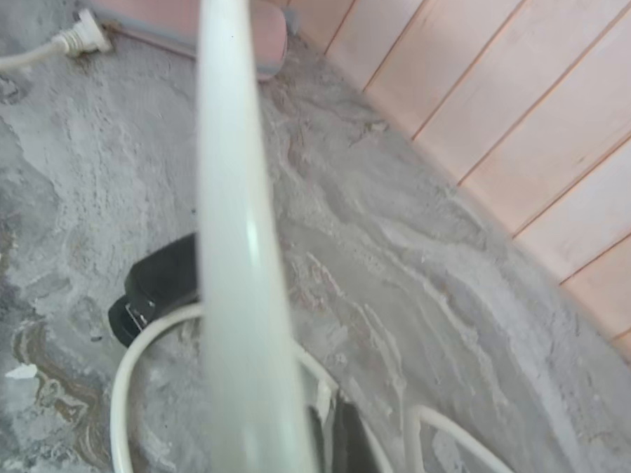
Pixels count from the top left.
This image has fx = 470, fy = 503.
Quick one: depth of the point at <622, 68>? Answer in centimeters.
38.0
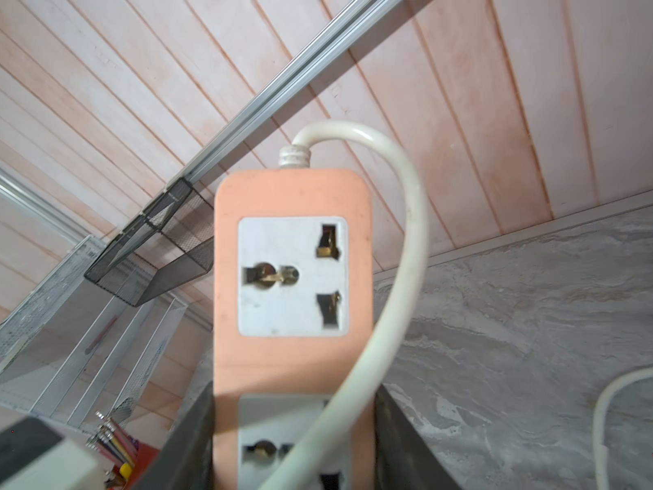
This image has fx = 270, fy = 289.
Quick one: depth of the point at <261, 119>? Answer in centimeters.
38.2
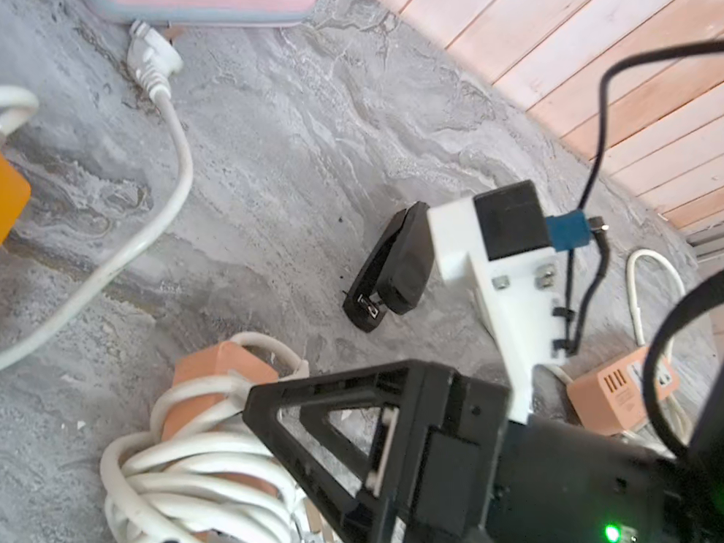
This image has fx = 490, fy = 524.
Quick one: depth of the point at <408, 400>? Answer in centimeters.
16.2
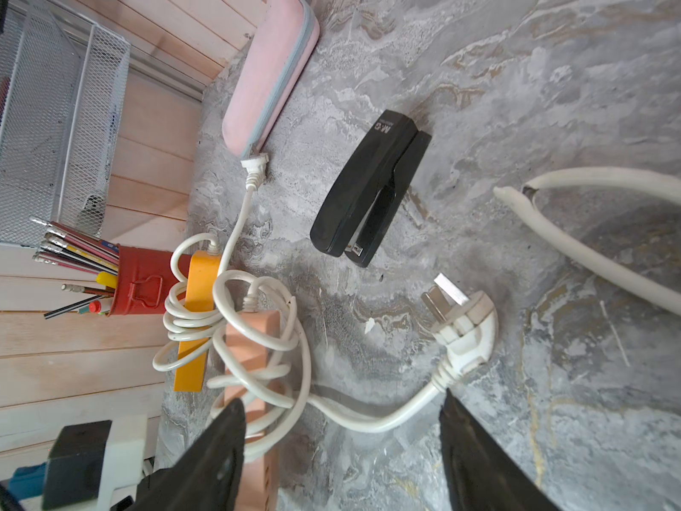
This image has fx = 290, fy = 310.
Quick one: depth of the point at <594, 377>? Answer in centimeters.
12.6
